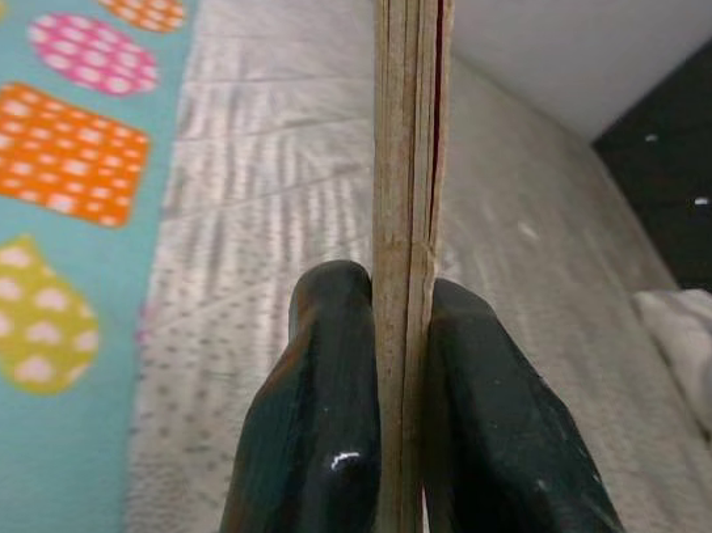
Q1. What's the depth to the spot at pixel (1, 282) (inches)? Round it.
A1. approximately 15 inches

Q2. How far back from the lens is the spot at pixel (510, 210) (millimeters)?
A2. approximately 1000 millimeters

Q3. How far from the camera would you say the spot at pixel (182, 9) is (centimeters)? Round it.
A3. approximately 74 centimeters

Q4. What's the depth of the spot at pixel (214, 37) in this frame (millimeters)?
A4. approximately 752 millimeters

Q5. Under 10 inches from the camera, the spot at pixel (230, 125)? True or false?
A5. false

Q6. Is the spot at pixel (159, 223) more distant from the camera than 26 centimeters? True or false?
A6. true

